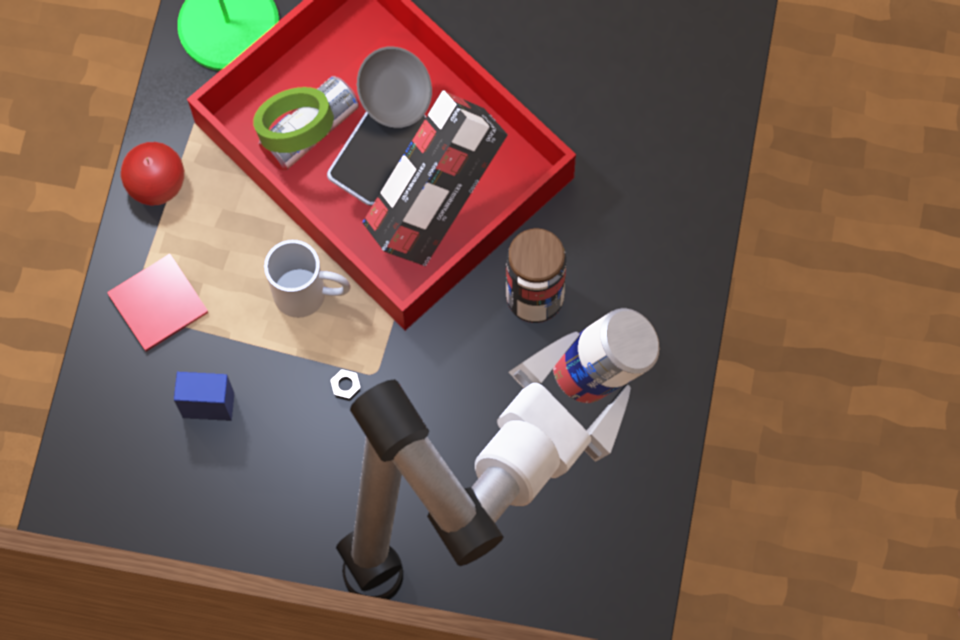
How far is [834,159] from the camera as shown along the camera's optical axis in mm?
3771

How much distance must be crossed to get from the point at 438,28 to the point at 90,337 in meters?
0.593

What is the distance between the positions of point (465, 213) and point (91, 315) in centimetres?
49.2

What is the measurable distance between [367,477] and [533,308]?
0.513 metres

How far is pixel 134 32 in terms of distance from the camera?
387.1 centimetres

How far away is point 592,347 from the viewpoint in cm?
232.0

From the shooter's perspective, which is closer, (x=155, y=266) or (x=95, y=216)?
(x=155, y=266)

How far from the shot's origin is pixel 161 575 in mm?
2106

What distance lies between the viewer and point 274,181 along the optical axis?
2.714m

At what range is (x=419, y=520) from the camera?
2.643m

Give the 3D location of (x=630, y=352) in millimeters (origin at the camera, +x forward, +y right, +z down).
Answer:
(2313, 161, 35)

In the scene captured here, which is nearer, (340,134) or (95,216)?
(340,134)

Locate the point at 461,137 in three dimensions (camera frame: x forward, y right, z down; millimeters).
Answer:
(2620, -22, -221)

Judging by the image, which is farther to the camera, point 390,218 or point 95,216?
point 95,216

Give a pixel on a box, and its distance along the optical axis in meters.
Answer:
(434,179), 2.637 meters

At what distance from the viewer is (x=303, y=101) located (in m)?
2.761

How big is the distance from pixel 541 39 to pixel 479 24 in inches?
3.35

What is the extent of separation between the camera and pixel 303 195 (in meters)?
2.785
